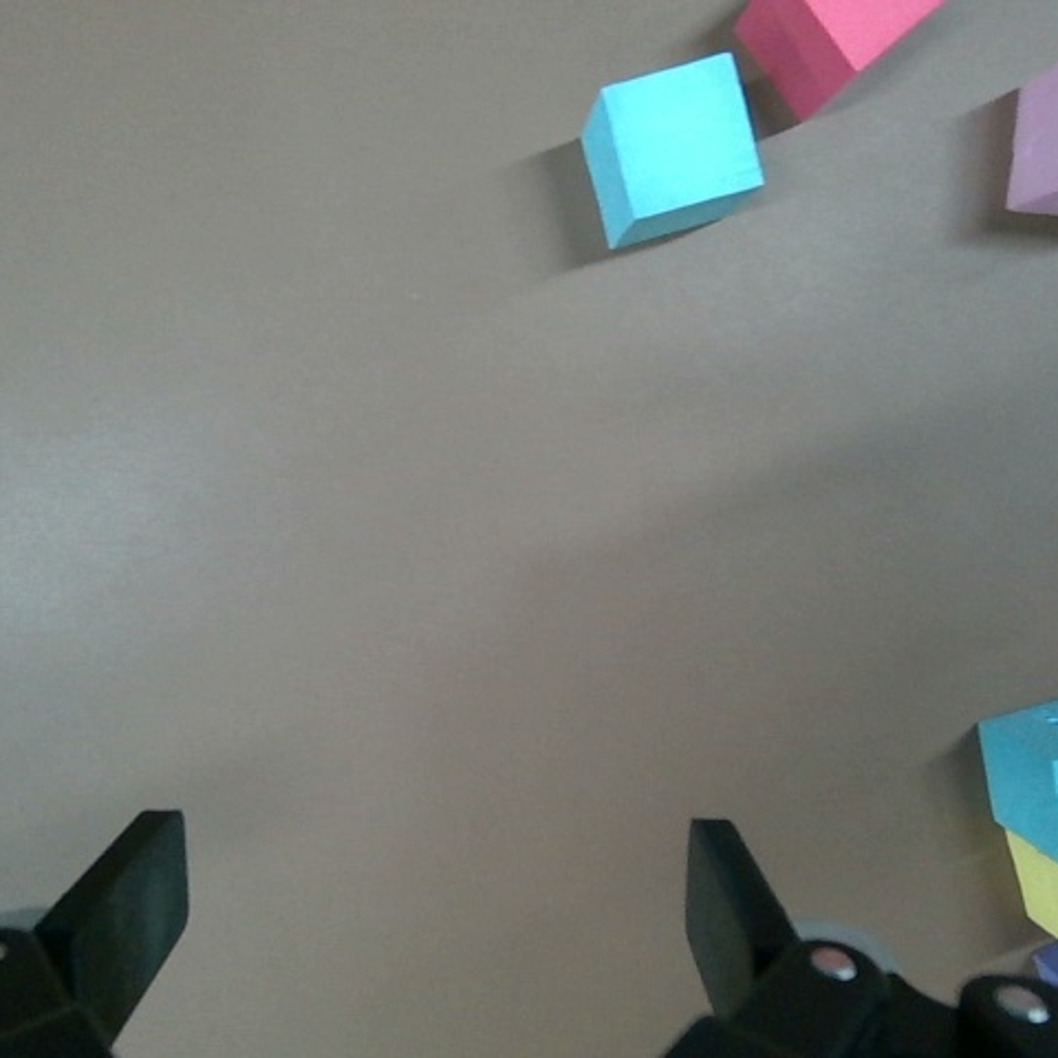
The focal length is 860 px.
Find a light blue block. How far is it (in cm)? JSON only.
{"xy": [668, 133], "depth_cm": 37.7}
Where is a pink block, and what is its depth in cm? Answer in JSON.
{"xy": [810, 45], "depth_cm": 39.1}
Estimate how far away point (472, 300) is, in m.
0.438
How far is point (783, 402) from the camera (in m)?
0.453
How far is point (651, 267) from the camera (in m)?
0.441
